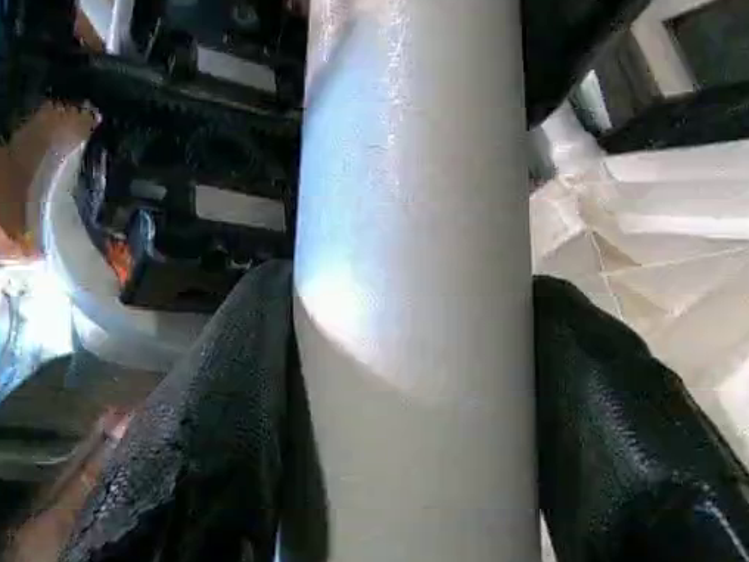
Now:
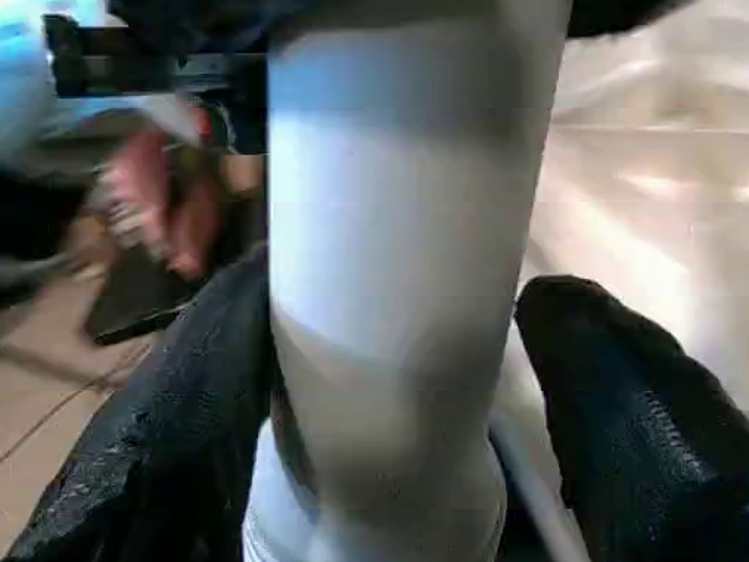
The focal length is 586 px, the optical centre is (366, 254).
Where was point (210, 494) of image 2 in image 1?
on the gripper
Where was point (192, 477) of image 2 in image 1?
on the gripper
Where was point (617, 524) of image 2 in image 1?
on the gripper
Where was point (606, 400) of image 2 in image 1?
on the gripper
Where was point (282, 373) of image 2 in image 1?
on the gripper
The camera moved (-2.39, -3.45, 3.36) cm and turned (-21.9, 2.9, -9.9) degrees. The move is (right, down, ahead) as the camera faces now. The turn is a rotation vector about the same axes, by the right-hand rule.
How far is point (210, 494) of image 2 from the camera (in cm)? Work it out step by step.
Same point in image 1: it moves with the camera, so can't triangulate
Depth ~ 6.7 cm
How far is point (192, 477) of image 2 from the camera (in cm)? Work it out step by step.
Same point in image 1: it moves with the camera, so can't triangulate
Depth ~ 6.5 cm
